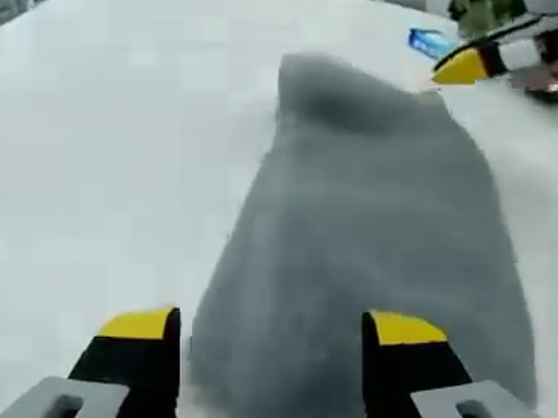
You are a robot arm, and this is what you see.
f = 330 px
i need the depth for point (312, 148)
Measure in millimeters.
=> 219 mm.
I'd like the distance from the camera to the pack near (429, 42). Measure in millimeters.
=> 504 mm.
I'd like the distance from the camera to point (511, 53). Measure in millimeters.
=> 184 mm.
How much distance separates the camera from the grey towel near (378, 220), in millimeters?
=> 187 mm.
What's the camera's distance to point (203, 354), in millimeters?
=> 134 mm.
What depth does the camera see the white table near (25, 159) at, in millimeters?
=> 207 mm.
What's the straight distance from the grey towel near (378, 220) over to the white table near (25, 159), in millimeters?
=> 272 mm.
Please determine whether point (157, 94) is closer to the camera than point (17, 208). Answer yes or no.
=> No.
